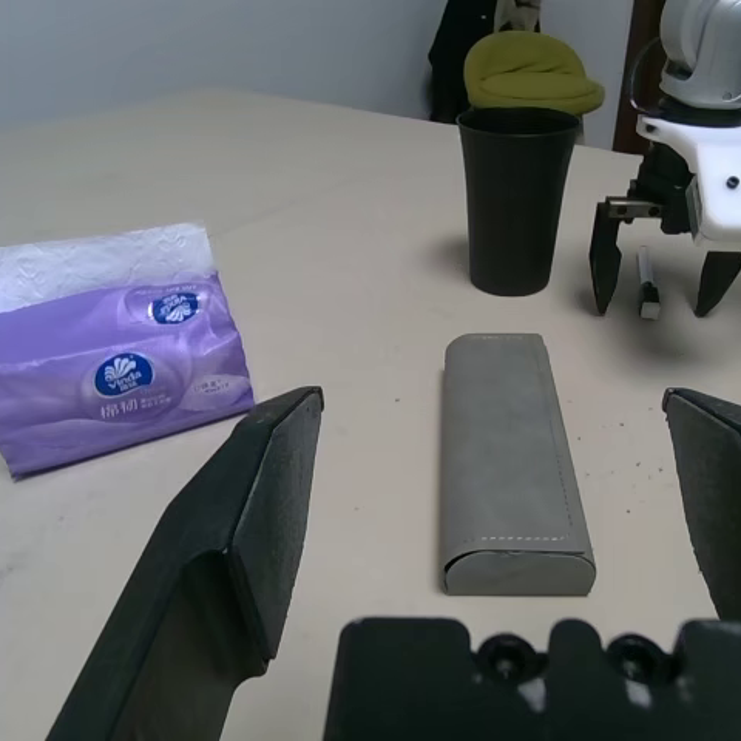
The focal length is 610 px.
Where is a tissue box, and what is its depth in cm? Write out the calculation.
Position in the image: (85, 374)
Edges: (83, 291), (125, 445)
Span in the image = sqrt((125 - 83)^2 + (445 - 291)^2) = 160 px
Physical span ≈ 7.9 cm
Distance from the camera = focal length * physical span / span in the image = 610 * 7.9 / 160 = 30.1 cm
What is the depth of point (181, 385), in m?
0.30
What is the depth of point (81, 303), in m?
0.29
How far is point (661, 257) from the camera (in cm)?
49.9
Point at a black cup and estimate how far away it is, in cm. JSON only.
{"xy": [517, 147], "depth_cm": 36.9}
